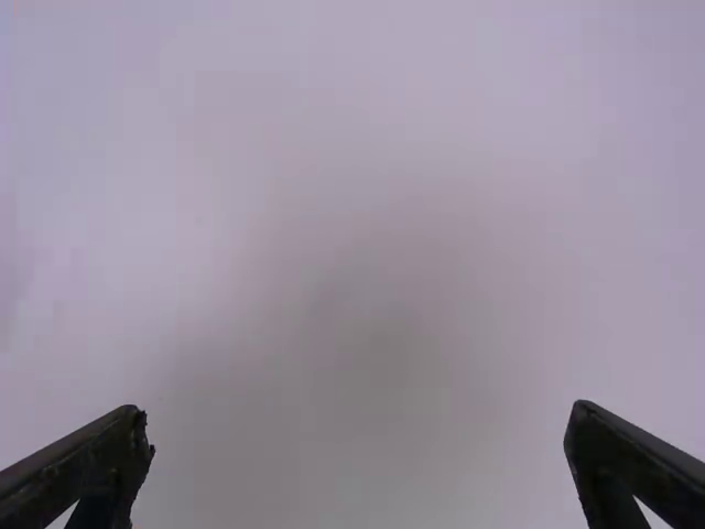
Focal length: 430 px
Operator: is the camera less than 0.2 m away from the surface at 184,410
Return JSON.
Robot: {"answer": true}
Operator: Depth reading at the surface at 584,342, in m? Return JSON.
Robot: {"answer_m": 0.169}
Operator: Guess how far the surface at 495,420 is from the lens. Give it in m. Return JSON.
Robot: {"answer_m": 0.162}
Operator: If I'm looking through this camera, how far away is the surface at 577,367, in m? Return JSON.
Robot: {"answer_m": 0.168}
